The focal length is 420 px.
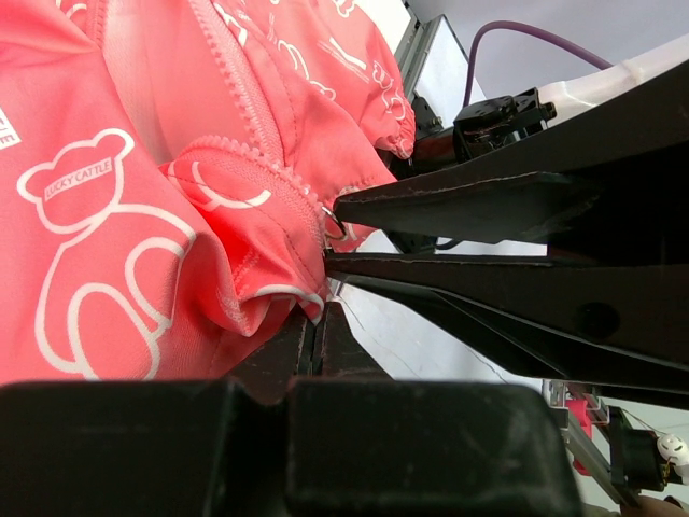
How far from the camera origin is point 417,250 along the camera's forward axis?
1.436 feet

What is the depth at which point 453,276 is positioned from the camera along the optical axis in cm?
11.0

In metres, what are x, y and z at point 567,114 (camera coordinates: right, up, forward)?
(0.193, 0.123, 0.349)

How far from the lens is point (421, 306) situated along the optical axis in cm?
13.8

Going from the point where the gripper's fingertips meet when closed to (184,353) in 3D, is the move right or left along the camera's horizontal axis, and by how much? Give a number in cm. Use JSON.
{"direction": "left", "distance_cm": 3.3}

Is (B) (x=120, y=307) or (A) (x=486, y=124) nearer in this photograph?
(B) (x=120, y=307)

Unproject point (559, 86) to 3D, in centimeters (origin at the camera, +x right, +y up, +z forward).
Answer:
(18.8, 14.9, 35.3)

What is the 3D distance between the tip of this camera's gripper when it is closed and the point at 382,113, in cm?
31.4

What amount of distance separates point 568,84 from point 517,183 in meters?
0.313

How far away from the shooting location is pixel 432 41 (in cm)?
57.9

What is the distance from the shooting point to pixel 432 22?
0.613 m

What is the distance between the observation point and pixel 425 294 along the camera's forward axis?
0.125 metres

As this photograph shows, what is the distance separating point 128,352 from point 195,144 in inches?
2.59

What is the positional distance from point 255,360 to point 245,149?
6.3 centimetres

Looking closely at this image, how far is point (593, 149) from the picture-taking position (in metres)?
0.096

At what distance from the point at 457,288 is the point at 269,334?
5.4 cm

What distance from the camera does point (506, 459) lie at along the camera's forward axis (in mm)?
30

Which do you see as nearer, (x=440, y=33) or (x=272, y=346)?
(x=272, y=346)

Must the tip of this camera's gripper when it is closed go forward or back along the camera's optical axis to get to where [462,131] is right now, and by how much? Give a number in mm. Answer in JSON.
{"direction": "forward", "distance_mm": 253}

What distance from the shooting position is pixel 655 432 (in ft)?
2.650

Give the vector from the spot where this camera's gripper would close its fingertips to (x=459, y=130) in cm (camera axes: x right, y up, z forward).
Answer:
(12.4, 14.4, 25.7)

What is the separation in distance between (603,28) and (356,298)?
522mm

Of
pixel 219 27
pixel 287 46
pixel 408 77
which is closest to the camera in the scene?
pixel 219 27

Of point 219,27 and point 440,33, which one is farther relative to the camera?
point 440,33

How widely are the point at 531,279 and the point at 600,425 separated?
0.940 m

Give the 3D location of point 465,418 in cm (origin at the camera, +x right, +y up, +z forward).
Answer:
(1.0, -1.2, 3.2)

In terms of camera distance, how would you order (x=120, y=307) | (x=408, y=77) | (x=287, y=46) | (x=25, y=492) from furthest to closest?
1. (x=408, y=77)
2. (x=287, y=46)
3. (x=120, y=307)
4. (x=25, y=492)
